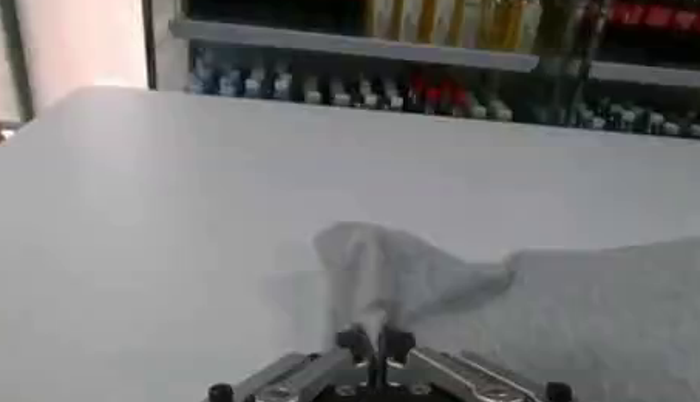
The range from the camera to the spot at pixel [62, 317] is 22.7 centimetres.
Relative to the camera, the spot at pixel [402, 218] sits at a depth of 34.5 centimetres.
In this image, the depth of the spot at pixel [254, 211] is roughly 33.1 centimetres.
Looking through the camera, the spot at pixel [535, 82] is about 129.8 centimetres away.
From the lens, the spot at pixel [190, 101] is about 49.9 centimetres away.
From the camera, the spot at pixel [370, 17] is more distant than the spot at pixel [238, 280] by 95.0 centimetres.
